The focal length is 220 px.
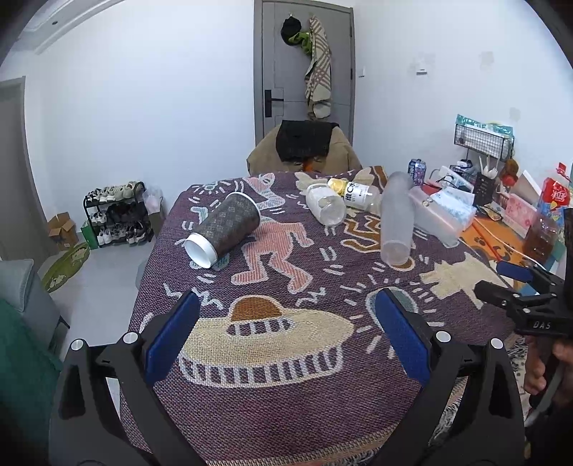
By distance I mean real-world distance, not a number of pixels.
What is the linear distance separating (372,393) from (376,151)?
68.17 inches

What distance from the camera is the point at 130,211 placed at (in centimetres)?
153.1

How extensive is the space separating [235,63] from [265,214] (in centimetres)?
155.4

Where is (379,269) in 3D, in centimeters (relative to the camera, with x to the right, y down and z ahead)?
(15.7, 6.8, 34.7)

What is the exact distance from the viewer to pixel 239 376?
0.650 feet

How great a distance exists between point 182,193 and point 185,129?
4.298 ft

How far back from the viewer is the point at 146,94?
1260 millimetres

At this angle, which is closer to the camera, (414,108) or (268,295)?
(268,295)

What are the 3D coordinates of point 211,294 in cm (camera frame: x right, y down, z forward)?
(-11.1, 9.6, 30.2)

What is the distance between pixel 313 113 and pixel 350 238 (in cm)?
151.8

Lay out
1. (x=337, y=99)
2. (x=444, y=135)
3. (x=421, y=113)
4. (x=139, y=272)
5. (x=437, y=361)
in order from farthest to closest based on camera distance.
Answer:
(x=337, y=99) → (x=139, y=272) → (x=421, y=113) → (x=444, y=135) → (x=437, y=361)

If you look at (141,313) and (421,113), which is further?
(421,113)

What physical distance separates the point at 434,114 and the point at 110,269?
2.53 metres

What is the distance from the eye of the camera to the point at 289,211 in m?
0.53

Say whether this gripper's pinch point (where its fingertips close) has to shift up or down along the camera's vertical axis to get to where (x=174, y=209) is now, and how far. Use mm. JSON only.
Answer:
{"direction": "up", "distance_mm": 83}

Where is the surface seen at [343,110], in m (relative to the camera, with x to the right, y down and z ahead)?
(0.515, -1.063, 1.727)

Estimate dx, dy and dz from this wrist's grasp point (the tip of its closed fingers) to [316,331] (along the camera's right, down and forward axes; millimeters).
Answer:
(37, 91, 122)

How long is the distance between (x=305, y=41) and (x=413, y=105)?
980mm

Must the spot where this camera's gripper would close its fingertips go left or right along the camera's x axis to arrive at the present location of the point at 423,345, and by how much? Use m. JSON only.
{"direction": "right", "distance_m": 0.052}

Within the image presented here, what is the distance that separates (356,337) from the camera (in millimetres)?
241

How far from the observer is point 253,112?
1.59 metres

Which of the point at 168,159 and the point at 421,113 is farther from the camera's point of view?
the point at 168,159

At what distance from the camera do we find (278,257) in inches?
14.95

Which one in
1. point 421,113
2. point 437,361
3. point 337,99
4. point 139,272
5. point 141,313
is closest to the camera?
point 437,361

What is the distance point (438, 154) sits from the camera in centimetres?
98.1

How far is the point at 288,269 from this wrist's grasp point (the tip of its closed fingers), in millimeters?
221

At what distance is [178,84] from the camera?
1306 mm
